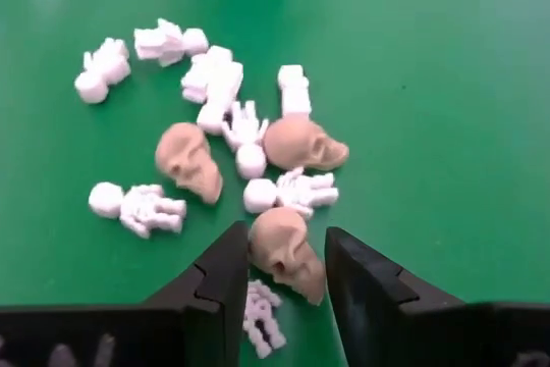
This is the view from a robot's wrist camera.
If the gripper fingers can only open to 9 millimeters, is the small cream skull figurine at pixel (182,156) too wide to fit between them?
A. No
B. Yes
B
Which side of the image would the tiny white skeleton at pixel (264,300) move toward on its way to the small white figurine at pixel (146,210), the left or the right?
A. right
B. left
B
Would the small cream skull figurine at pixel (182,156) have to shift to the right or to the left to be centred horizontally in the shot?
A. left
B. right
B
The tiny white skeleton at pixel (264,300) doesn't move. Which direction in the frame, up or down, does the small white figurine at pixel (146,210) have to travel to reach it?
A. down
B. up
A
